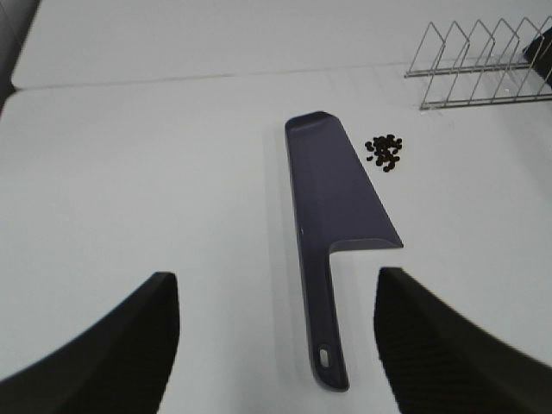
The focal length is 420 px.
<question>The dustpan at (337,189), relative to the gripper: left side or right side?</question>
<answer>right</answer>
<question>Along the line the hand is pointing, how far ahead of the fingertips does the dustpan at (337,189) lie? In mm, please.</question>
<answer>367</answer>
